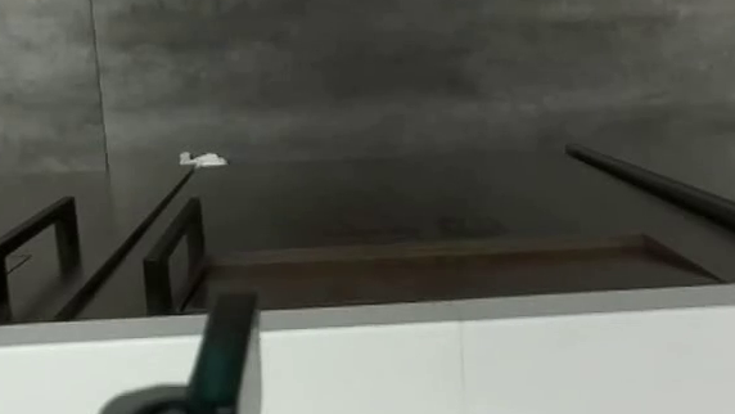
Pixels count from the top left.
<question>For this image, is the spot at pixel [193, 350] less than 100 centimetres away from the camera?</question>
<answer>Yes.</answer>
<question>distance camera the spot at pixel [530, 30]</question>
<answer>141.1 centimetres.</answer>
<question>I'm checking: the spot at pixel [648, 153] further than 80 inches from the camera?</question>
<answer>No.</answer>
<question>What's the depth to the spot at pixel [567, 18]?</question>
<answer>141.0 centimetres.</answer>
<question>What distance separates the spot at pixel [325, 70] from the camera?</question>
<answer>140.9 centimetres.</answer>
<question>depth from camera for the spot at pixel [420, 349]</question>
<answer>49.2 centimetres.</answer>
